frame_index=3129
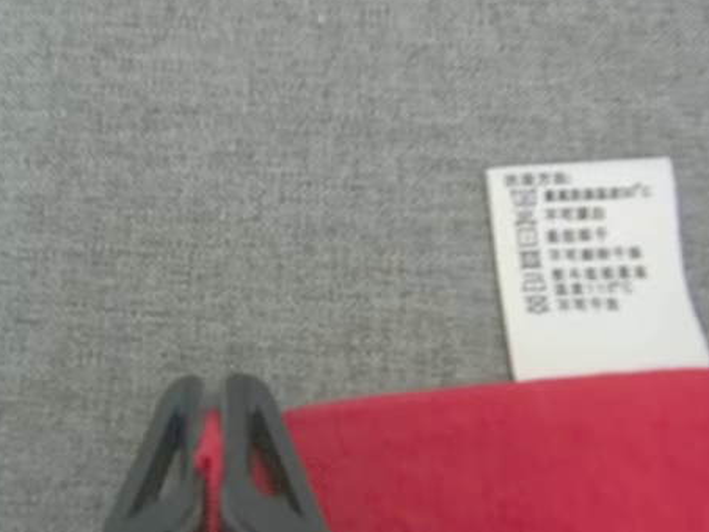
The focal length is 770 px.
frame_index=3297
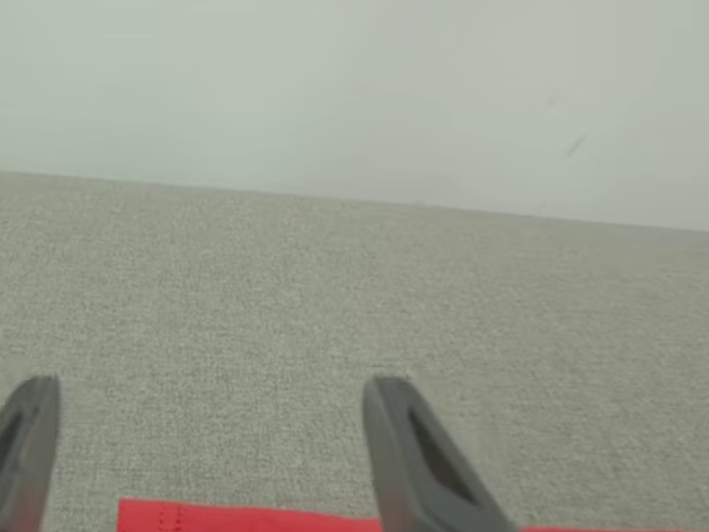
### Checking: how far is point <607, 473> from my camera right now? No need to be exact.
29 cm.

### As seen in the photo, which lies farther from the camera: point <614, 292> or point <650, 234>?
Point <650, 234>.

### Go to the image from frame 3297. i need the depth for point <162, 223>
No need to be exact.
39 cm.

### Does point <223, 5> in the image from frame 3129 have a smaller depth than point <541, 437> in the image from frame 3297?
Yes.

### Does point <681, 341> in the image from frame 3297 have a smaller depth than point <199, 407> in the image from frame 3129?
No.

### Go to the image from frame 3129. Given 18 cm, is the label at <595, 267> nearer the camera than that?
Yes.

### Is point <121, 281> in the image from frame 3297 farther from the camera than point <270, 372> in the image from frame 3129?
Yes.

